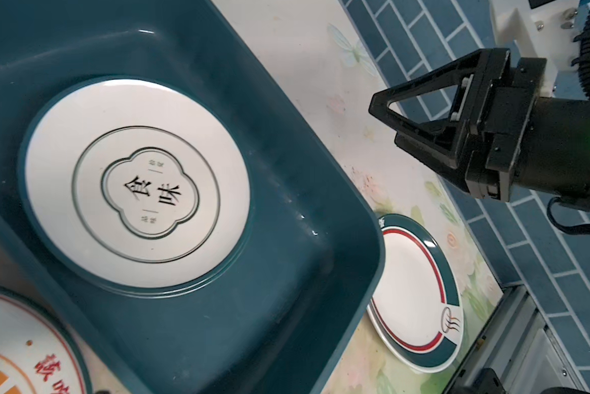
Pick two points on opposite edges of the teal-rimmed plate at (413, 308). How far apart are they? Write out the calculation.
Real size ~ 18.1 cm
Opposite edges: (409, 365), (426, 230)
Size in the image = sqrt((426 - 409)**2 + (365 - 230)**2) = 136 px
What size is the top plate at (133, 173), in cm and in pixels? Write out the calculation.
Real size ~ 17.1 cm
Opposite edges: (81, 272), (187, 96)
Size in the image = sqrt((187 - 81)**2 + (272 - 96)**2) = 205 px
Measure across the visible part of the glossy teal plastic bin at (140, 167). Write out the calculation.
Real size ~ 25.1 cm
Opposite edges: (22, 266), (262, 66)
Size in the image = sqrt((262 - 22)**2 + (266 - 66)**2) = 312 px
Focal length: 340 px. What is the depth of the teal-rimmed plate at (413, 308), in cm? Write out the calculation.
Depth = focal length * real size / size in the image = 340 * 18.1 / 136 = 45.3 cm
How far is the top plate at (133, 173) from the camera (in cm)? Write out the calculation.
Depth = focal length * real size / size in the image = 340 * 17.1 / 205 = 28.4 cm
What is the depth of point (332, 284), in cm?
34.8
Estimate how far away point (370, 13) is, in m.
0.666
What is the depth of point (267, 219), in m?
0.359
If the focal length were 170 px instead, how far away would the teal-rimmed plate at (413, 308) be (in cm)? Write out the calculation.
Depth = focal length * real size / size in the image = 170 * 18.1 / 136 = 22.6 cm
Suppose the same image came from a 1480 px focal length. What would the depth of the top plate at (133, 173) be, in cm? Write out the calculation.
Depth = focal length * real size / size in the image = 1480 * 17.1 / 205 = 123.5 cm
